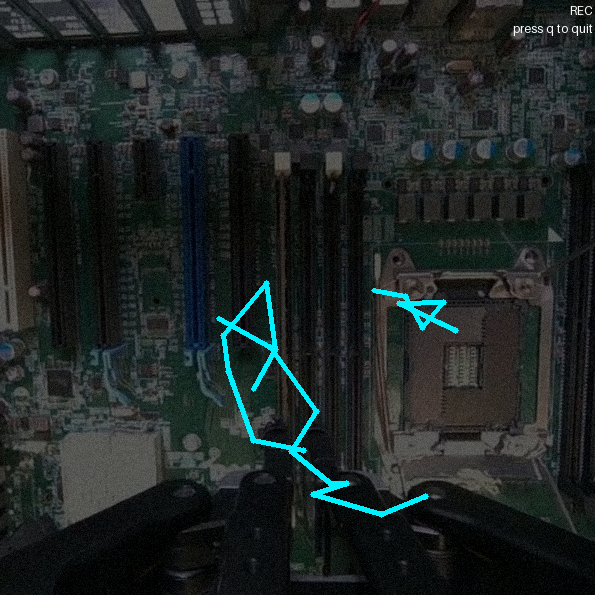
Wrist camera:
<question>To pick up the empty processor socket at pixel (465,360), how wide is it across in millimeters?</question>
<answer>roughly 48 millimeters</answer>
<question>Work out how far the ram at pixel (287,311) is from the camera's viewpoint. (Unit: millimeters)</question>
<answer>roughly 215 millimeters</answer>
